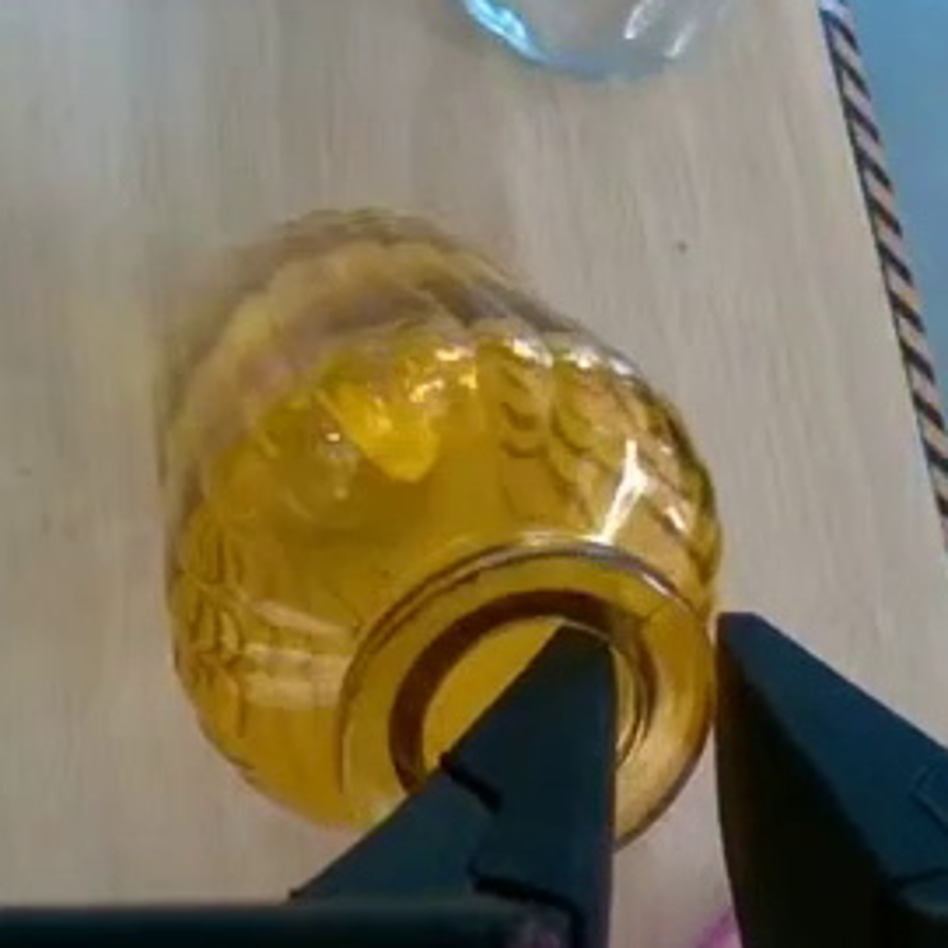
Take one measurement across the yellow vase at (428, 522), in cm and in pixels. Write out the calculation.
True size ≈ 5.7 cm
Opposite edges: (169, 509), (718, 537)
Size in pixels = sqrt((718 - 169)^2 + (537 - 509)^2) = 550 px
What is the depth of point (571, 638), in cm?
9.9
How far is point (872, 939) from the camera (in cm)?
6.6
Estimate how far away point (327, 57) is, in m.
0.20
